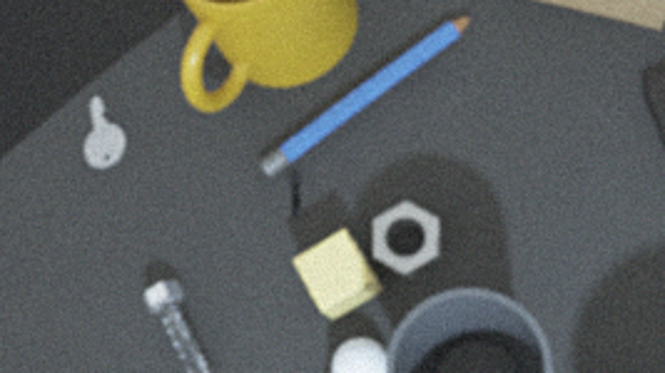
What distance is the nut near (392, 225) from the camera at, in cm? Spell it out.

forty-one centimetres

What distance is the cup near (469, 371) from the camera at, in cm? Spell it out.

thirty-nine centimetres

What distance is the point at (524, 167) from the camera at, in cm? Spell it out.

forty-one centimetres

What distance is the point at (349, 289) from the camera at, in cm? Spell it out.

thirty-eight centimetres

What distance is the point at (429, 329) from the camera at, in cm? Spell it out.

thirty-four centimetres

